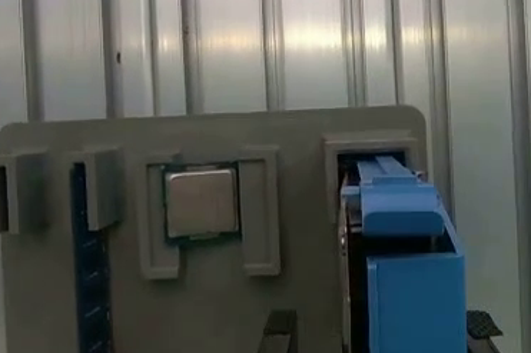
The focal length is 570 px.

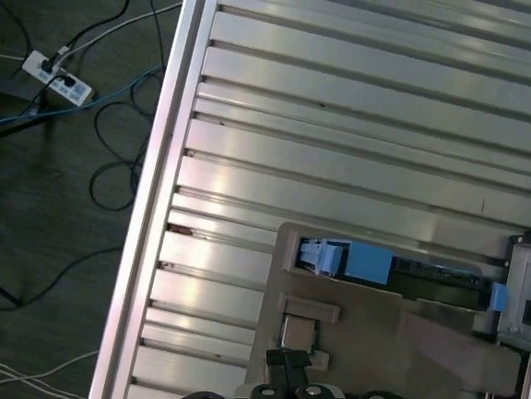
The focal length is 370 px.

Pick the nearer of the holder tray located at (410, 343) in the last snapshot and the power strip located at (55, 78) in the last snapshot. It looks like the holder tray is nearer.
